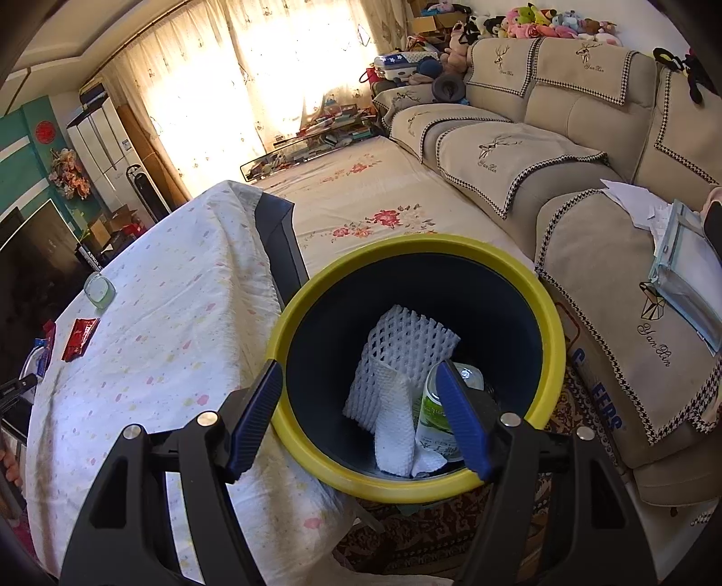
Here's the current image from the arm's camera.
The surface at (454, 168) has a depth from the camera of 1053mm.
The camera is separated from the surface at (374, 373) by 284mm.
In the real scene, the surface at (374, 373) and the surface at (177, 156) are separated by 3012mm, point to point.
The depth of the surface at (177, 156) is 2124mm.
